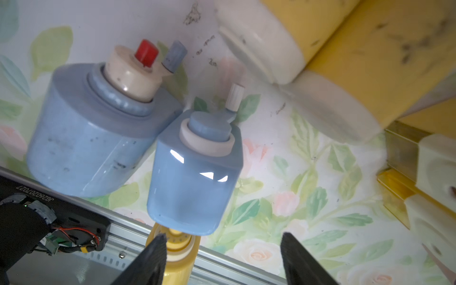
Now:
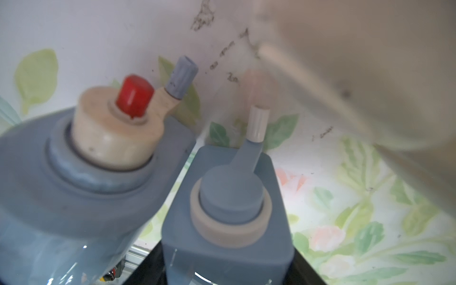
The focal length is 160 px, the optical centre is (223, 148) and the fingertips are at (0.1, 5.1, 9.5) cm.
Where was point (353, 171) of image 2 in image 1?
[300, 142]
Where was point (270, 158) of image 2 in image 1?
[240, 129]
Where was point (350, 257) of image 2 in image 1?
[304, 221]
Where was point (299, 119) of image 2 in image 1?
[261, 98]
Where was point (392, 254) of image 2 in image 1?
[335, 217]
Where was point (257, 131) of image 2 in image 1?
[234, 100]
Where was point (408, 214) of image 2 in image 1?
[342, 180]
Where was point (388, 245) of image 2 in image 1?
[331, 208]
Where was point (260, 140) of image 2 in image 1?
[235, 110]
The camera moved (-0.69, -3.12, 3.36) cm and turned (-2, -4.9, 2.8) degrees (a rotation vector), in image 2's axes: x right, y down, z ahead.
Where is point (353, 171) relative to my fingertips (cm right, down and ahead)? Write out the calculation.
Match in image 1: (300, 142)
Lens distortion: small
Corrected for the turn = (300, 142) rotated by (2, 4.9, -2.8) degrees = (317, 132)
Parallax in y = 132 − 171 = -39 px
Pixels from centre = 132 − 148 = -16 px
Depth = (focal length × move down − pixels from centre × move ahead) ÷ parallax = (160 × (-3.12) − (-16) × 3.36) ÷ (-39) = (-499.2 − (-53.76)) ÷ (-39) = -445.44 ÷ (-39) = 11.4 cm
Right of the camera ≈ 9.2 cm
Down from the camera ≈ 1.5 cm
Offset = (right, down, depth) − fingertips = (9.2, 1.5, 11.4) − (0.1, 5.1, 9.5) = (9.1, -3.6, 1.9) cm
Would the fingertips close on that exact spot? no
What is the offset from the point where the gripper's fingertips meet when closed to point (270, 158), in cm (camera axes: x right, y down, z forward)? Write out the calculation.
Match in image 1: (240, 129)
Lens distortion: small
Corrected for the turn = (240, 129) rotated by (2, 4.9, -2.8) degrees = (253, 122)
Parallax in y = 122 − 158 = -36 px
Pixels from centre = 122 − 148 = -26 px
Depth = (focal length × move down − pixels from centre × move ahead) ÷ parallax = (160 × (-3.12) − (-26) × 3.36) ÷ (-36) = (-499.2 − (-87.36)) ÷ (-36) = -411.84 ÷ (-36) = 11.4 cm
Right of the camera = (x − centre x) × depth ÷ focal length = (270 − 223) × 11.4 ÷ 160 = 3.3 cm
Down from the camera = (y − centre y) × depth ÷ focal length = (158 − 148) × 11.4 ÷ 160 = 0.7 cm
Offset = (right, down, depth) − fingertips = (3.3, 0.7, 11.4) − (0.1, 5.1, 9.5) = (3.2, -4.4, 1.9) cm
Would the fingertips close on that exact spot? no
